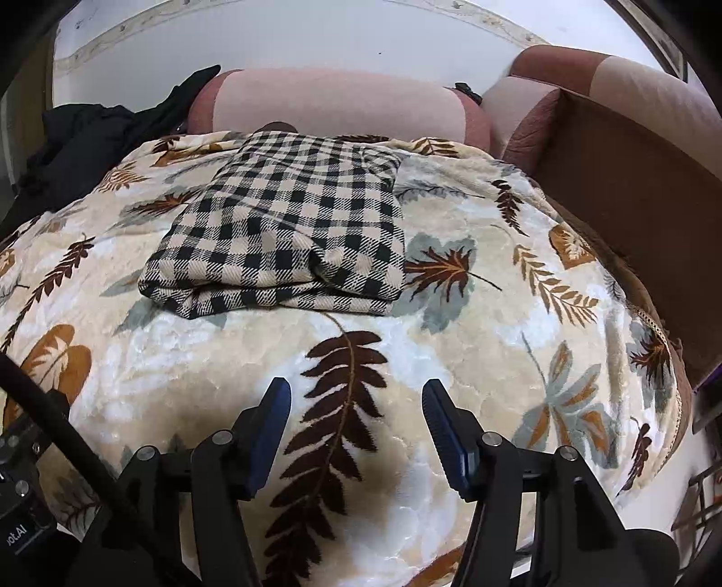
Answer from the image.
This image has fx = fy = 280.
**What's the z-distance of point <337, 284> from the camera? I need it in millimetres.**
203 millimeters.

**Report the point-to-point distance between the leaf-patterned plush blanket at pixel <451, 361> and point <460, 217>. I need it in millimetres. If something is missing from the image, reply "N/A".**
234 millimeters.

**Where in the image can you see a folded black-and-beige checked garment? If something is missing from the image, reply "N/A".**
<289, 226>

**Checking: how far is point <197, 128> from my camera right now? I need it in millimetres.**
505 millimeters.

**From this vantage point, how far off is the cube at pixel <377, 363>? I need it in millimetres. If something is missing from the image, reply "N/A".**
N/A

